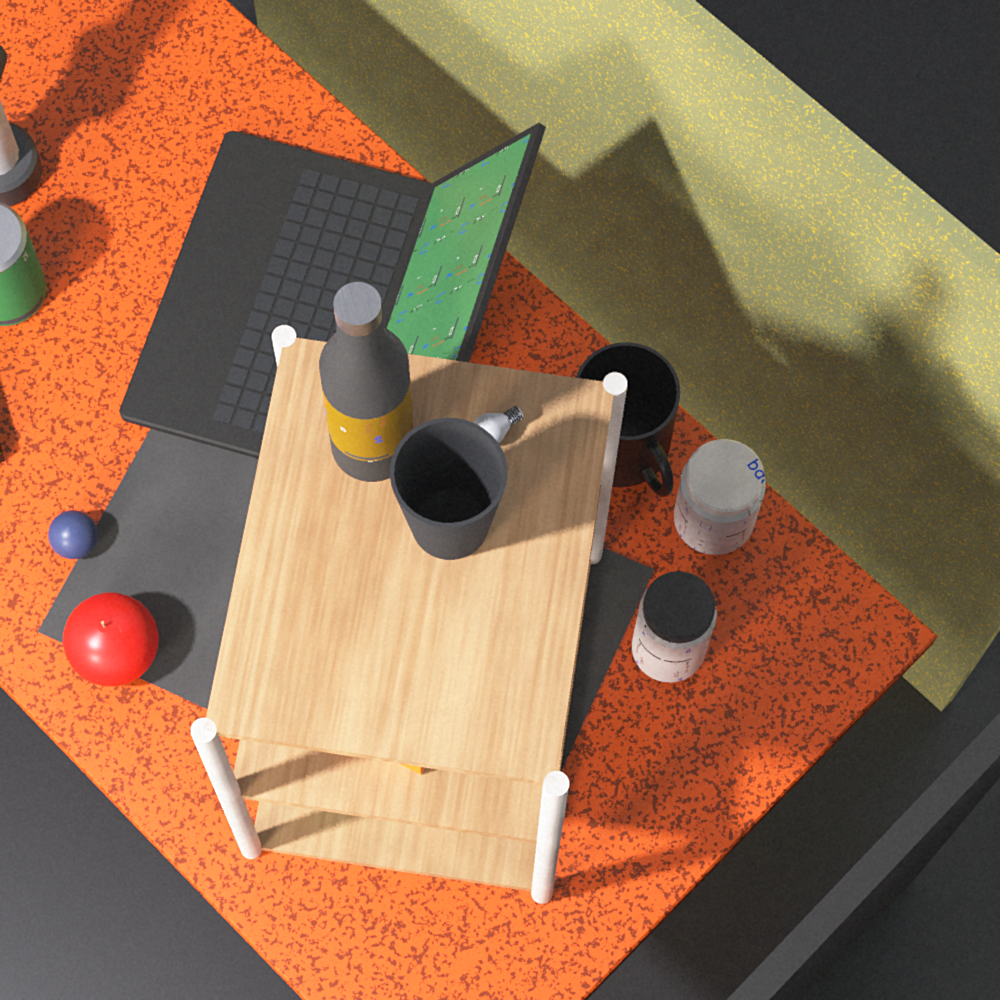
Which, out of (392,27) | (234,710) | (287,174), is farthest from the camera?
(392,27)

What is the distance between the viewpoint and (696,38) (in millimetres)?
2001

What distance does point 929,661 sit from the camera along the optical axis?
261.2 centimetres

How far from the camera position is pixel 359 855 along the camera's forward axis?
6.401 feet

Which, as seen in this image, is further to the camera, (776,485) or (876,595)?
(776,485)

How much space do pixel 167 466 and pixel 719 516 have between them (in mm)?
493

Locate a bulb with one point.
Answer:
[499,422]

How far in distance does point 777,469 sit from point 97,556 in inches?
32.42

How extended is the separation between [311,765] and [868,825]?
103.1cm

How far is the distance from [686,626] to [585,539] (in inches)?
10.55

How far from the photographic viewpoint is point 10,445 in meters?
2.092

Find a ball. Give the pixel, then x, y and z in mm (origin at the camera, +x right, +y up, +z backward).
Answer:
(72, 534), at (-366, -30, -2017)

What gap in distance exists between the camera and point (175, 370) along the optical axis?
210.5cm

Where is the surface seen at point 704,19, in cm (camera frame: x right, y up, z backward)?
(17.3, 40.7, -199.3)

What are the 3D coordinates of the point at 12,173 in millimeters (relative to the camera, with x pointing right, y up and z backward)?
(-445, 298, -2150)

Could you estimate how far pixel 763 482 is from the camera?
6.474 ft

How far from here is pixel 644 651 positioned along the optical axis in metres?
1.970

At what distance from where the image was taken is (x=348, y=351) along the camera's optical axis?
4.965ft

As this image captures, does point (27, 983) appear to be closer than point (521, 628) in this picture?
No
